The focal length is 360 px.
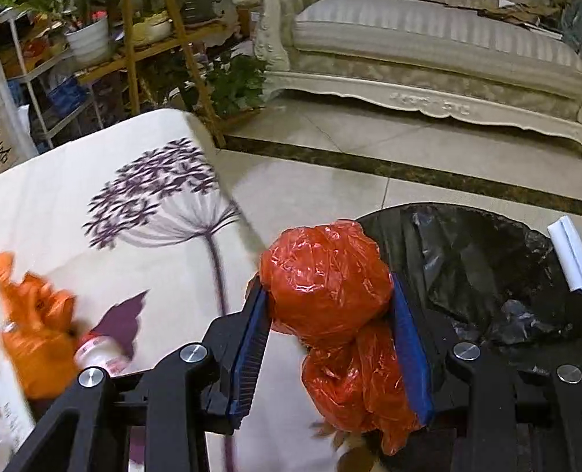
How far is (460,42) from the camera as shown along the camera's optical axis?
105.9 cm

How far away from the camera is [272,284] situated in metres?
0.110

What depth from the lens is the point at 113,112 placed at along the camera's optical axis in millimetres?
1287

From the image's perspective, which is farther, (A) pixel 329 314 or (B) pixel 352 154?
(B) pixel 352 154

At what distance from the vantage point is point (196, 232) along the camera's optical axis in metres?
0.220

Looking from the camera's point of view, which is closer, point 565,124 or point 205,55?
point 565,124

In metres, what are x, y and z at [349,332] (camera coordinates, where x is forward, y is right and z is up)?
(0.105, 0.017, -0.030)

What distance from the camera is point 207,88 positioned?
1267mm

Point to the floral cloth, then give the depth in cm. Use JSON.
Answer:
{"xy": [52, 191], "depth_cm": 26.7}

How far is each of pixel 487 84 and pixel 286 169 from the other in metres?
0.870

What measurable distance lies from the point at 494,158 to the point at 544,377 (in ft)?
4.703

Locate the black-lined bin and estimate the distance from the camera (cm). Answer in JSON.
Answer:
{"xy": [469, 248], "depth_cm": 33.2}

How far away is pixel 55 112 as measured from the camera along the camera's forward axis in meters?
1.078

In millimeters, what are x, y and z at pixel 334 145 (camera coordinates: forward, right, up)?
(1350, 170, 356)

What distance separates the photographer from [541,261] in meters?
0.282

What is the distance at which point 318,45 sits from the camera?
1.276 metres

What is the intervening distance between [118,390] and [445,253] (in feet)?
1.054

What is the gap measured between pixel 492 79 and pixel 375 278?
1.404 m

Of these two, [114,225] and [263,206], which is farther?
[263,206]
